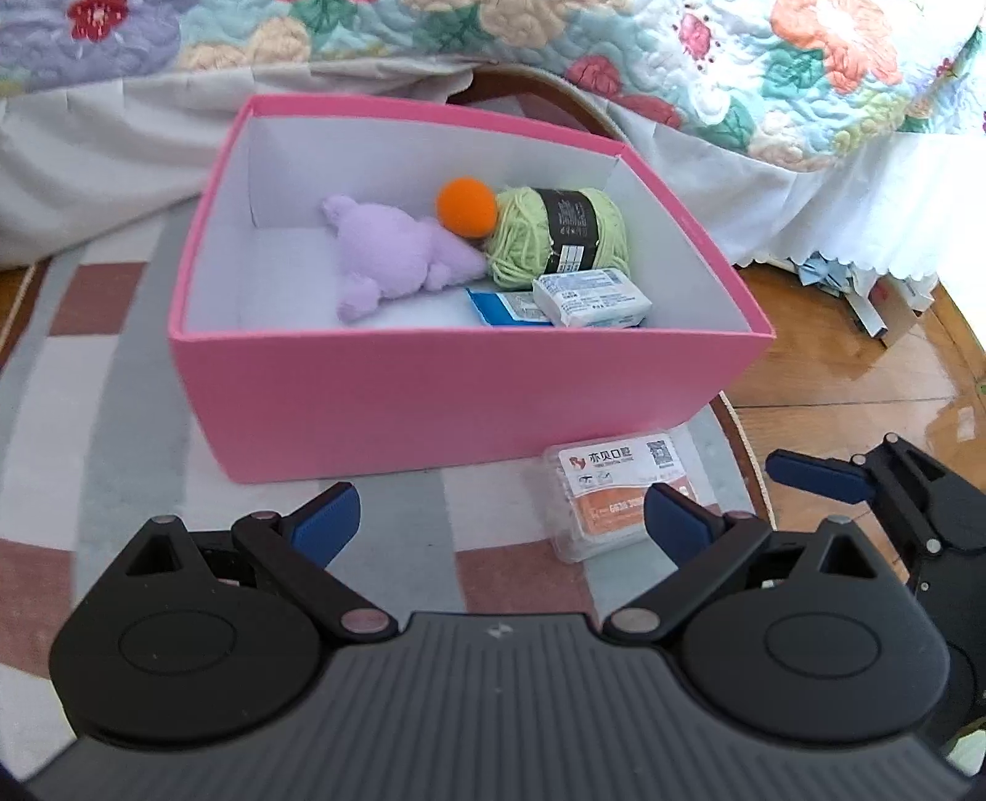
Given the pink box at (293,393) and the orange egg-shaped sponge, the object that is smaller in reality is the orange egg-shaped sponge.
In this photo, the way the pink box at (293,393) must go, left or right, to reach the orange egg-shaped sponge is right.
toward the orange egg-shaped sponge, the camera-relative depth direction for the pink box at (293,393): farther
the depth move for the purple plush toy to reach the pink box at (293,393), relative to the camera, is closer
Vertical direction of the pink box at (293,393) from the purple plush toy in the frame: down
